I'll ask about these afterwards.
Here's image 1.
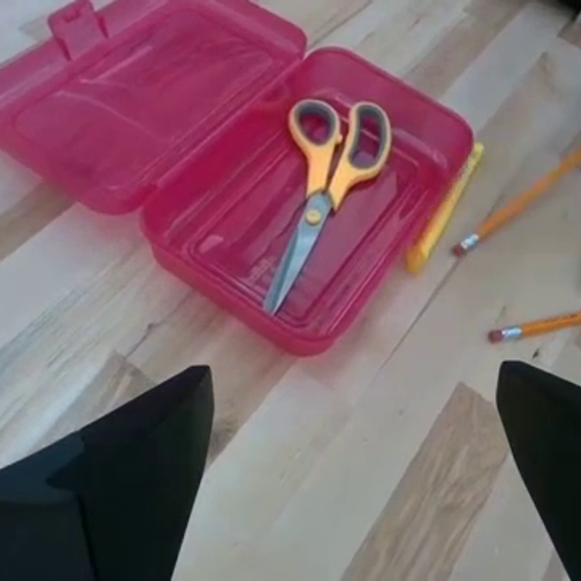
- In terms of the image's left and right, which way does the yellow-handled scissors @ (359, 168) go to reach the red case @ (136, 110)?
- left
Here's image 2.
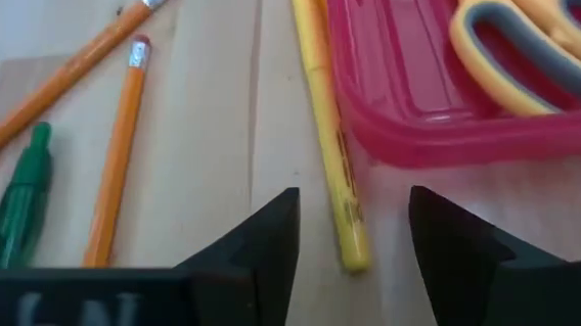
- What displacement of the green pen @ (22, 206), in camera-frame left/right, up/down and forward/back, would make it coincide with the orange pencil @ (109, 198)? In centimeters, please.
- right: 3.0 centimetres, then up: 0.3 centimetres, then forward: 0.3 centimetres
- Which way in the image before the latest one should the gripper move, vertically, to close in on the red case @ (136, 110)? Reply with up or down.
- up
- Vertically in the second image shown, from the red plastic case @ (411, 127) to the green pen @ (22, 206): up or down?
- down
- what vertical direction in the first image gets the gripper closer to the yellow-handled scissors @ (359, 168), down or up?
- up
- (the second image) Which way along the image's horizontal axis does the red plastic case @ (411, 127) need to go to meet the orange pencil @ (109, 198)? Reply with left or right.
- left
